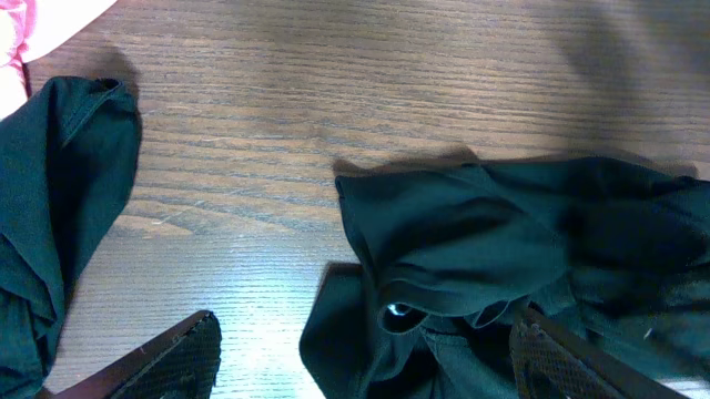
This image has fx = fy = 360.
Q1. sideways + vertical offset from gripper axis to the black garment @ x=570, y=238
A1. 159 mm to the right, 72 mm down.

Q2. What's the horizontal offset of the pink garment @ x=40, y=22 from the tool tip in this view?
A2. 206 mm to the left.

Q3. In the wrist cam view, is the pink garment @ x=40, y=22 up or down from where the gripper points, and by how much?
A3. 73 mm up.

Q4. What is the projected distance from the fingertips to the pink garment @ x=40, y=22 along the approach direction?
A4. 189 mm.

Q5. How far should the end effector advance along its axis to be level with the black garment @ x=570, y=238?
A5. 157 mm.

